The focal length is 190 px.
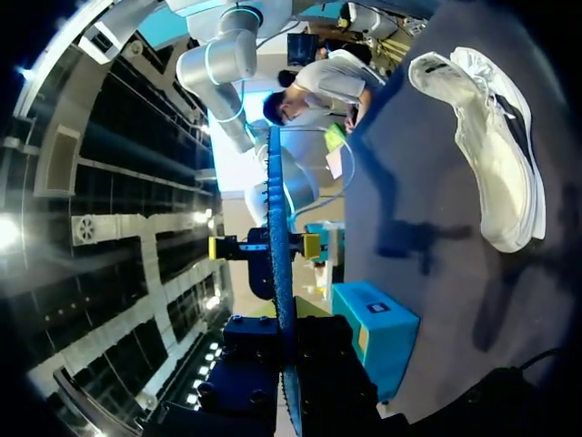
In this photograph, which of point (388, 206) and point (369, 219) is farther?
point (369, 219)

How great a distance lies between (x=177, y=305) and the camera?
15.348ft

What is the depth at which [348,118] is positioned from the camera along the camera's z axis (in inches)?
47.25

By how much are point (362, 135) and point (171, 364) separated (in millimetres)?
6634

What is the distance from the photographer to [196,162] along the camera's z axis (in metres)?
5.760

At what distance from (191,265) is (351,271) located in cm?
594.7

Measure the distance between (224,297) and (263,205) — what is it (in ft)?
23.720

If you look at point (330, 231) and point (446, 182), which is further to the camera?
point (330, 231)

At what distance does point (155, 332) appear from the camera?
3538 mm

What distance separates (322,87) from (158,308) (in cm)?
565.8

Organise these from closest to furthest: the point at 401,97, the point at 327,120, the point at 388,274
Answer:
the point at 401,97 → the point at 388,274 → the point at 327,120

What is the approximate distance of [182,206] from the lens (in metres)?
5.220

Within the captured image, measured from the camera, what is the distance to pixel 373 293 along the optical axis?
53.9 cm

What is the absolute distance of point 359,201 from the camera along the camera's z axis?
0.762m

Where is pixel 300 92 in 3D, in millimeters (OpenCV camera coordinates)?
(65, -770, 945)

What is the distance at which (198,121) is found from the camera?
5.530 m

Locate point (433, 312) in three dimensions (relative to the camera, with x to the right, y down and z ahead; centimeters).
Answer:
(30.3, 18.9, 28.9)

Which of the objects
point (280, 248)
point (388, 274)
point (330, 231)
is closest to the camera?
point (280, 248)

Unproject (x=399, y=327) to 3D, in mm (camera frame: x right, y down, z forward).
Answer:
(243, 230, 328)

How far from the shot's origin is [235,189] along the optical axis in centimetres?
211.3

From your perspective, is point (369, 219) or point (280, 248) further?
point (369, 219)

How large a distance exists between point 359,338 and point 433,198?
0.651m

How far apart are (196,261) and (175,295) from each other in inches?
58.46
